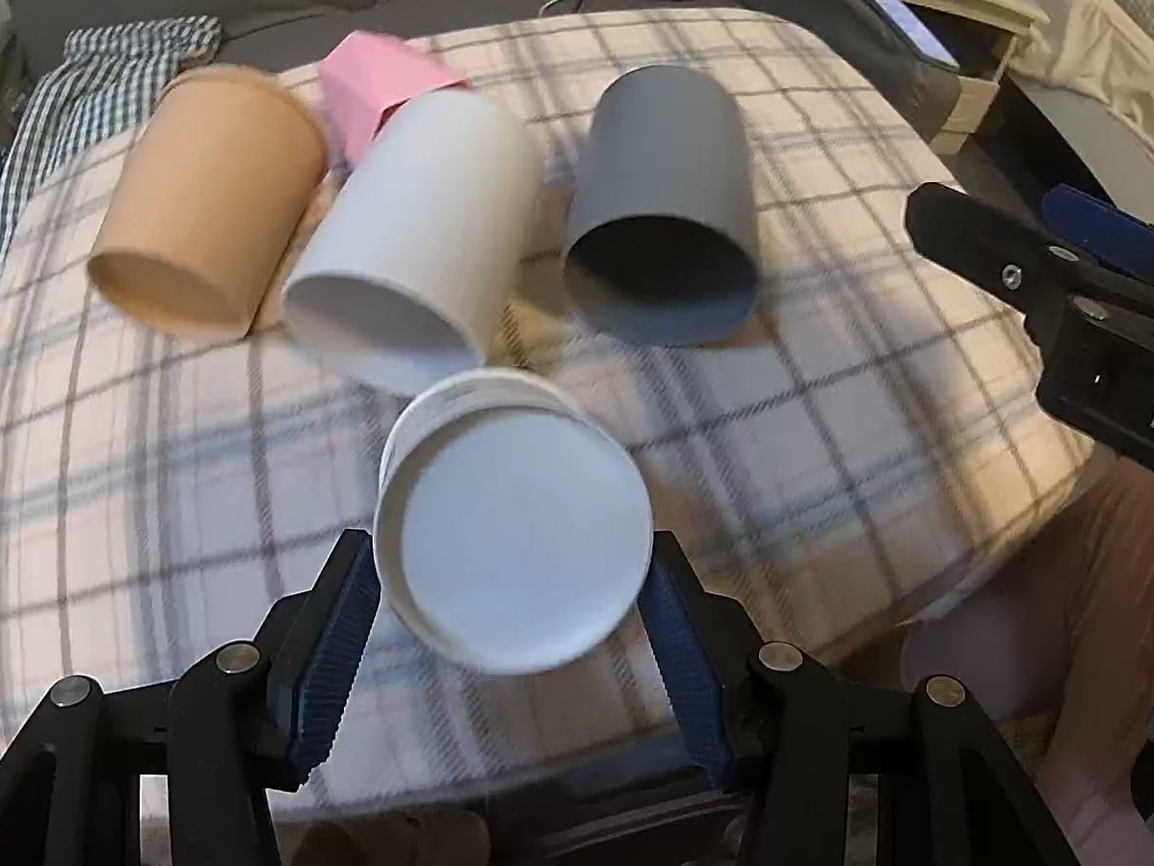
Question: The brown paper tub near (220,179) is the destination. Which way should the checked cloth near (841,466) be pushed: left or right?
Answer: left

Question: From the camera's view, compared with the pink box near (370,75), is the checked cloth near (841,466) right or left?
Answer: right

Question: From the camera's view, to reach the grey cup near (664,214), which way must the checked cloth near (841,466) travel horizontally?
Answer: left

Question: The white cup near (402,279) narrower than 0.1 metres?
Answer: yes

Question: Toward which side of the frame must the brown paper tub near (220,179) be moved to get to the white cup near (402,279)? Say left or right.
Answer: right

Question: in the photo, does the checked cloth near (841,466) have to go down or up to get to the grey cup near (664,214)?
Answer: up

